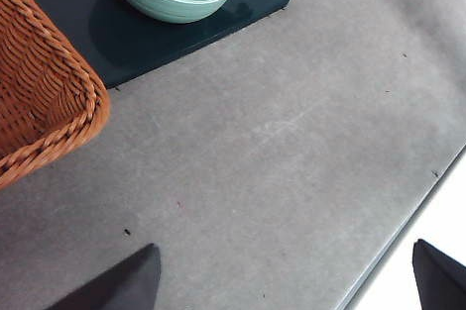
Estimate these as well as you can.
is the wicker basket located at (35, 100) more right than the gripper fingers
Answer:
No
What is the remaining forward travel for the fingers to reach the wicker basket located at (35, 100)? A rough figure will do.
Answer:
21 centimeters
